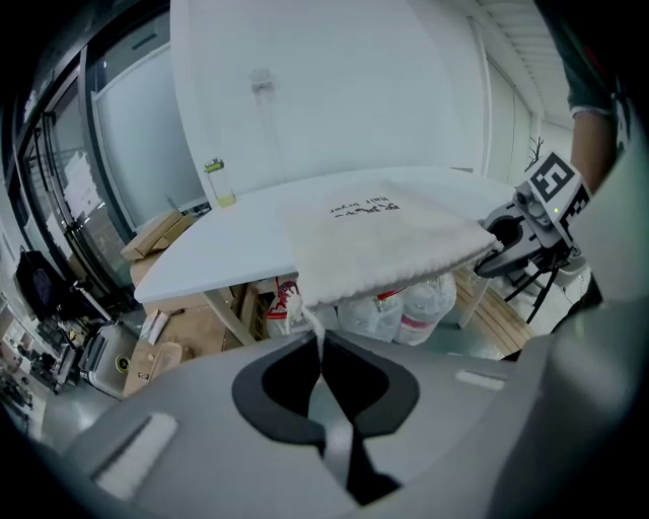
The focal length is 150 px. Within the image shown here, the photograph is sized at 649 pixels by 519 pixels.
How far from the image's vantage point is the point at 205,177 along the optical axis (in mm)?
544

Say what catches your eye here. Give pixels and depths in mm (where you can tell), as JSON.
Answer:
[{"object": "socket", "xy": [262, 82]}, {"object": "drawstring", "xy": [316, 329]}, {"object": "small bottle", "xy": [215, 181], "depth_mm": 448}, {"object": "white wall", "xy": [335, 92]}]

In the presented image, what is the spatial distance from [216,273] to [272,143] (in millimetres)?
652

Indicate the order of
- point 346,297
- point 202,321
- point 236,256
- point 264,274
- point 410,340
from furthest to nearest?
1. point 410,340
2. point 202,321
3. point 236,256
4. point 264,274
5. point 346,297

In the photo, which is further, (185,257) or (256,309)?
(256,309)

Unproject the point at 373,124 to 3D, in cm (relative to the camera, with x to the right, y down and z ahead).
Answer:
(25.4, -63.4, 57.5)

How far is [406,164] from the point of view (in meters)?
0.69

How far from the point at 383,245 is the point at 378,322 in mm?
415

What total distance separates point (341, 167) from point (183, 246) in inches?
27.62

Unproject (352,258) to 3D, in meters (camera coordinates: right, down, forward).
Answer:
(0.030, 0.003, 0.142)

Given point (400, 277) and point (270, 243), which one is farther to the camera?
point (270, 243)

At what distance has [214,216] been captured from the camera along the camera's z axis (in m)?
0.44

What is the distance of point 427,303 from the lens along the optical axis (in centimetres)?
47.4

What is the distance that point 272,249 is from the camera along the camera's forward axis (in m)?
0.20

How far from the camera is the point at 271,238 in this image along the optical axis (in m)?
0.23

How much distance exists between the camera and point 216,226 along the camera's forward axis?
34.4cm

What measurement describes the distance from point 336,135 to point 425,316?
0.86m

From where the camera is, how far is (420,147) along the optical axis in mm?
647
